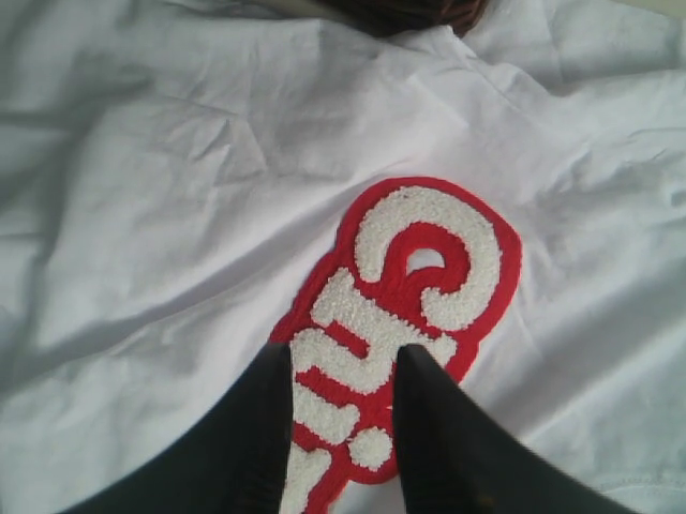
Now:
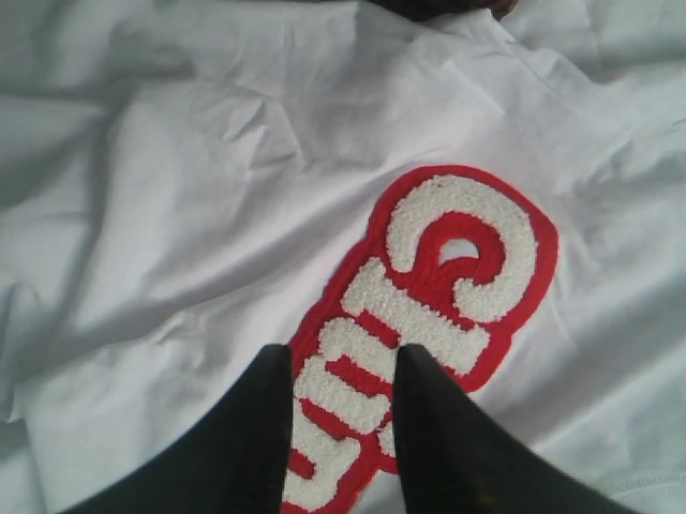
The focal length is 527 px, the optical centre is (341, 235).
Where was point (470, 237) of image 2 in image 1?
[436, 246]
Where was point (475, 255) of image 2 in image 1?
[441, 264]
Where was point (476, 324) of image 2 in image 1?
[443, 333]
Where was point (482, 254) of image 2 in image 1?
[448, 263]
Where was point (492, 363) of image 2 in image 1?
[460, 371]
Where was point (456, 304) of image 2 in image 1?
[423, 313]
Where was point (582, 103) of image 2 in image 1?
[541, 115]
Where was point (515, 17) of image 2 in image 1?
[479, 31]
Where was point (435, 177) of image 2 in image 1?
[402, 188]
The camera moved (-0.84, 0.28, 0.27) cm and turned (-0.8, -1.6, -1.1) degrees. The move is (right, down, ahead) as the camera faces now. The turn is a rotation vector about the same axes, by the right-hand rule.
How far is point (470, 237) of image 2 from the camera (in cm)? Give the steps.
In image 1: (436, 246)
Lens distortion: small
With the camera's turn undone = (436, 246) rotated by (0.8, 1.6, 1.1) degrees = (451, 241)
Shift in x = 451 - 470 = -19 px
Pixels from centre = 451 - 341 = 110 px
Depth = (focal length × move right - pixels from centre × move ahead) / shift = (527 × (-0.84) - 110 × 0.27) / (-19) = (-442.68 - 29.7) / (-19) = -472.38 / (-19) = 24.9 cm
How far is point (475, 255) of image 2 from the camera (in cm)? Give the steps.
In image 1: (441, 264)
Lens distortion: small
With the camera's turn undone = (441, 264) rotated by (0.8, 1.6, 1.1) degrees = (456, 259)
Shift in x = 456 - 475 = -19 px
Pixels from centre = 456 - 341 = 115 px
Depth = (focal length × move right - pixels from centre × move ahead) / shift = (527 × (-0.84) - 115 × 0.27) / (-19) = (-442.68 - 31.05) / (-19) = -473.73 / (-19) = 24.9 cm
